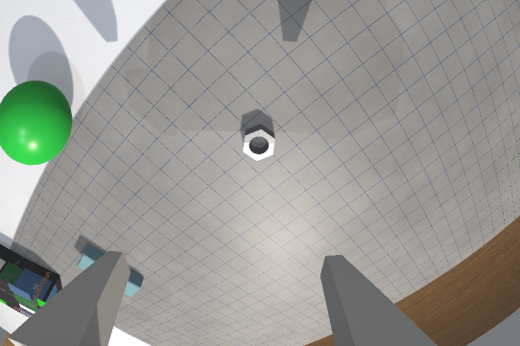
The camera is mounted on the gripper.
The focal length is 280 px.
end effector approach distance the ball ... 1.7 inches
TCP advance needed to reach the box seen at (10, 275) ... 2.6 inches
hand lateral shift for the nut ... 0.7 inches right
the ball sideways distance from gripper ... 4.4 inches left
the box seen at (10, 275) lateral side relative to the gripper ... left
